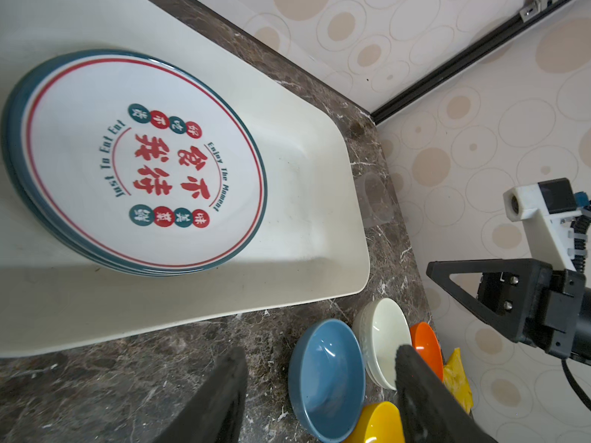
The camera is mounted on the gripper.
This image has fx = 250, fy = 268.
Input: Someone sees this photo directly on a screen. Which half, right or left, should they look at to find the top plate seen at 136,162? Answer in JSON.
Output: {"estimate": "left"}
Input: Which side edge, left or right, would the top plate seen at 136,162 leave the frame through if it took the longest horizontal path out? Answer in JSON.
Output: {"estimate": "right"}
